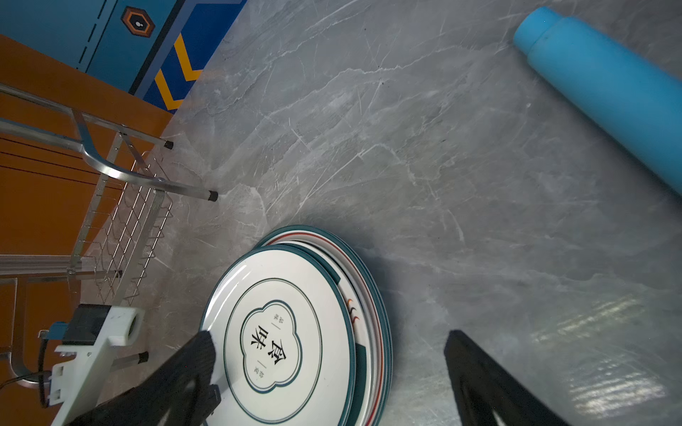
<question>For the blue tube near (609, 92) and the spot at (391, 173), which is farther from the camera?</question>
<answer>spot at (391, 173)</answer>
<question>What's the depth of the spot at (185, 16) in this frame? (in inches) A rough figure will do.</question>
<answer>18</answer>
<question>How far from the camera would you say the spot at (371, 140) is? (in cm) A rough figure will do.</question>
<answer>25</answer>
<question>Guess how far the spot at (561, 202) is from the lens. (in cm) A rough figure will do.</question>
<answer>16</answer>
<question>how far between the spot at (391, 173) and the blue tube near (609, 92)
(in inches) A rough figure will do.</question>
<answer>6</answer>
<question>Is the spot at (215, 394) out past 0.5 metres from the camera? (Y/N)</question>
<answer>N</answer>
